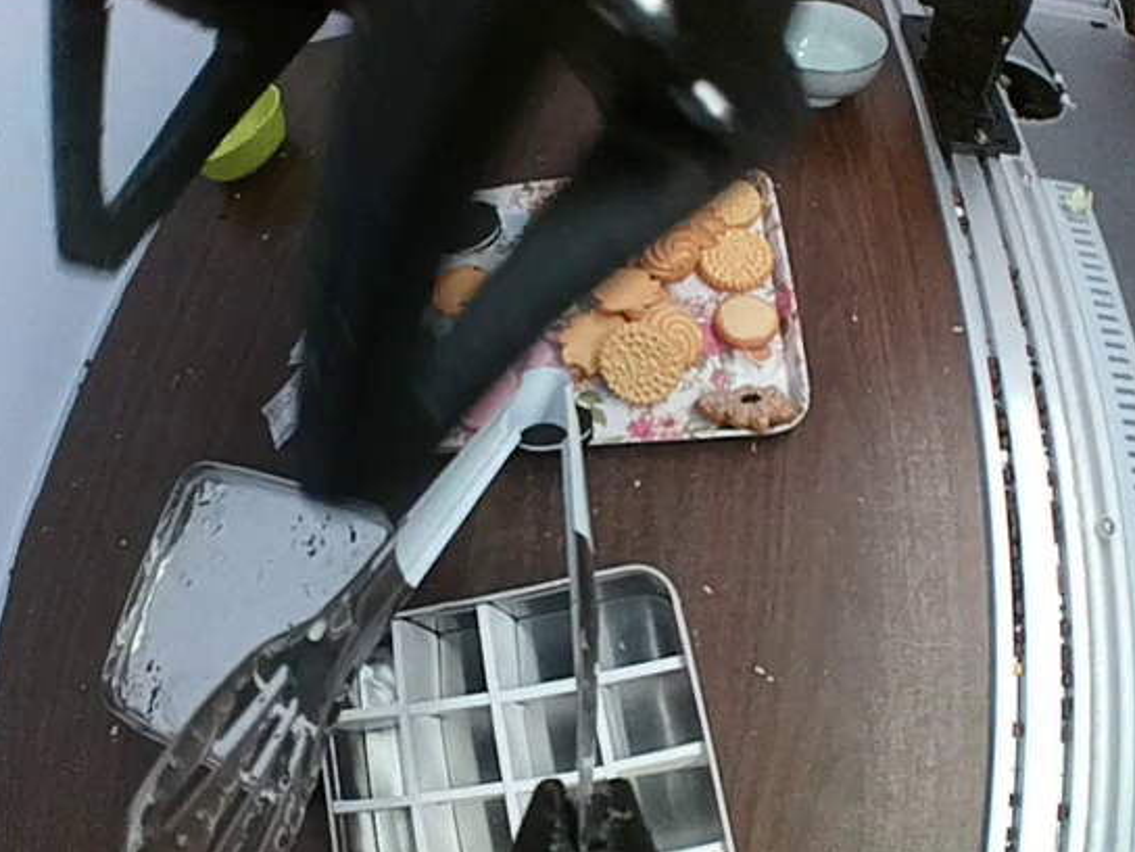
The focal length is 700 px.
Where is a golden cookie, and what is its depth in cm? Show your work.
Location: (637, 362)
Edge pixels: (610, 334), (671, 395)
Span in the image = √((671 − 610)² + (395 − 334)²) = 86 px
True span ≈ 4.8 cm
Depth = focal length × true span ÷ span in the image = 700 × 4.8 ÷ 86 = 39.1 cm
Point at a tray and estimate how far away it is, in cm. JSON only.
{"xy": [457, 719], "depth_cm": 31.8}
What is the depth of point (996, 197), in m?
0.43
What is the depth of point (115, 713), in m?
0.38
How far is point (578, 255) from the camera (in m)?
0.08
